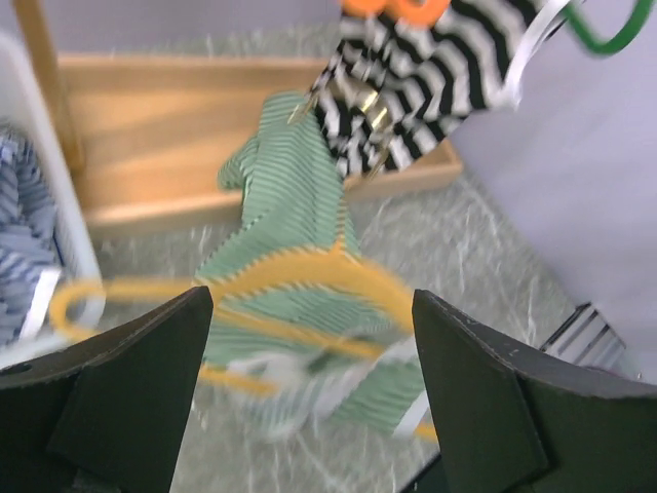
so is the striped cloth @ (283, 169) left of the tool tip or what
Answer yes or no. Yes
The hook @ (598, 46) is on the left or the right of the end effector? Right, no doubt.
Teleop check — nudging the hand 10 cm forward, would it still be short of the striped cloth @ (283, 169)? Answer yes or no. Yes
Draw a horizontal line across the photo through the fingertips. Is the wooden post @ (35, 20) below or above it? In the photo, the wooden post @ (35, 20) is above the fingertips.
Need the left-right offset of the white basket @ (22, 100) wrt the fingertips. Something like 31.0 cm left.
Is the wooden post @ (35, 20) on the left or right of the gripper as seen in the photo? Hmm, left.
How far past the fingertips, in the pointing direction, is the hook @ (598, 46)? Approx. 26.2 cm.
